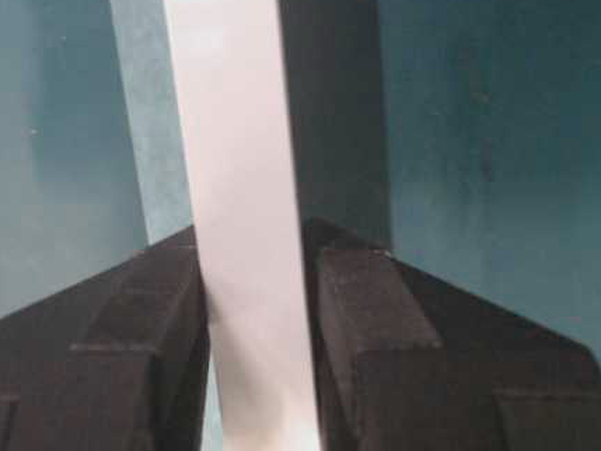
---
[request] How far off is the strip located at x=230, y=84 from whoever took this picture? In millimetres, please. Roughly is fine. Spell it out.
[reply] one hundred twenty millimetres
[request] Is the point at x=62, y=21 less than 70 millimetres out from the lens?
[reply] no
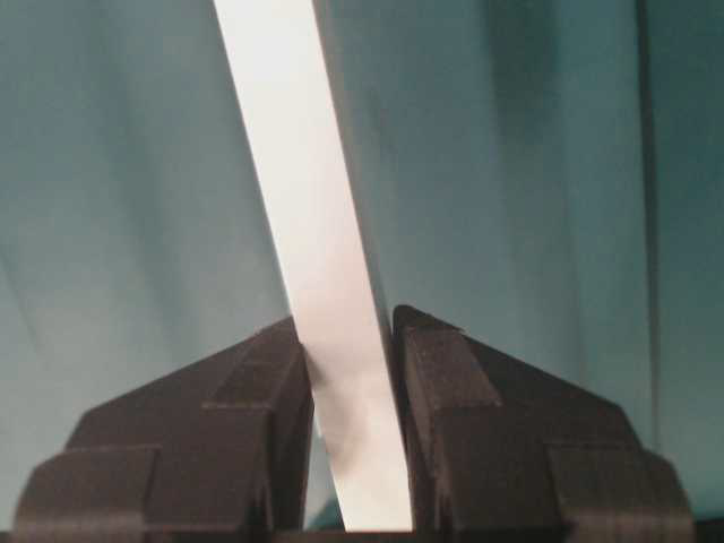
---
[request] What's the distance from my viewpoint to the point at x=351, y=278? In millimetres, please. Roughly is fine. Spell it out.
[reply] one hundred twenty-seven millimetres
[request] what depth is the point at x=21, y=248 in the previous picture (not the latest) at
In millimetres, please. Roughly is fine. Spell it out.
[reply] one hundred eighty-three millimetres
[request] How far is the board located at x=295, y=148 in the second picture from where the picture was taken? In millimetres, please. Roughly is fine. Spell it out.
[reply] one hundred twenty-two millimetres
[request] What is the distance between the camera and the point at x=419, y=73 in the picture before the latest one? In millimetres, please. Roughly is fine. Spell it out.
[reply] one hundred seventy-three millimetres
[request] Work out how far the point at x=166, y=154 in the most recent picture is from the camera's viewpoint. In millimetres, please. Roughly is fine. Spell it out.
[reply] three hundred sixty-eight millimetres
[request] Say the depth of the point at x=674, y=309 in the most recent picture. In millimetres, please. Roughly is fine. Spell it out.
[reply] three hundred ninety-three millimetres
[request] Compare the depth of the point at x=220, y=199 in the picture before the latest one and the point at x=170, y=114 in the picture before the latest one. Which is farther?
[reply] the point at x=170, y=114 in the picture before the latest one
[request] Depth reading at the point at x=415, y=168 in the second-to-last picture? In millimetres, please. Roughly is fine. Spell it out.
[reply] one hundred eighty millimetres
